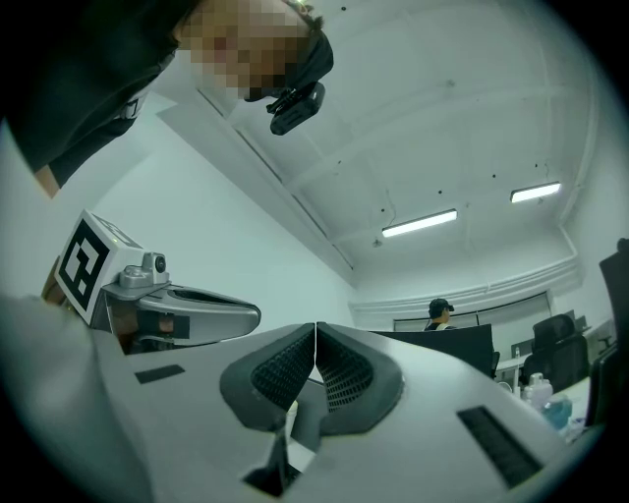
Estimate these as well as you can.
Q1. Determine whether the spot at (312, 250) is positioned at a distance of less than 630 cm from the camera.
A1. yes

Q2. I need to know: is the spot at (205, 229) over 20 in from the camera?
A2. yes

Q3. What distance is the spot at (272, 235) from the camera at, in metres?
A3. It's 1.953 m away.

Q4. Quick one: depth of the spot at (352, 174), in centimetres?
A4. The spot at (352, 174) sits about 215.8 cm away.

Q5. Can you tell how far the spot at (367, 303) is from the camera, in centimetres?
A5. 287.6 cm, roughly.

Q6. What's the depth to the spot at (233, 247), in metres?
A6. Somewhere near 1.464 m.

